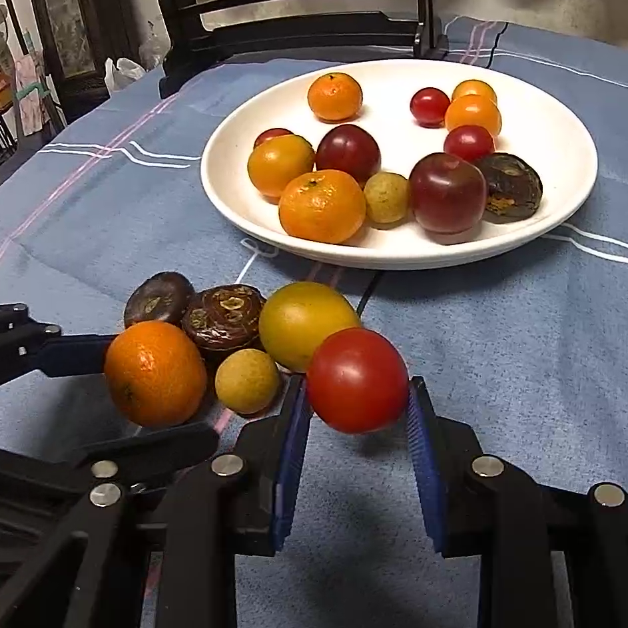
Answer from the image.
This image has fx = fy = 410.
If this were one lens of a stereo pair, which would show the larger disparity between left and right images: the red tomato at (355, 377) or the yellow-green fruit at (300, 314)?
The red tomato.
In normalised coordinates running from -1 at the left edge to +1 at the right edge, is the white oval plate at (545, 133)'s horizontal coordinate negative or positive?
Positive.
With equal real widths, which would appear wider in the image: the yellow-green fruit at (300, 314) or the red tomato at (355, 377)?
The red tomato.
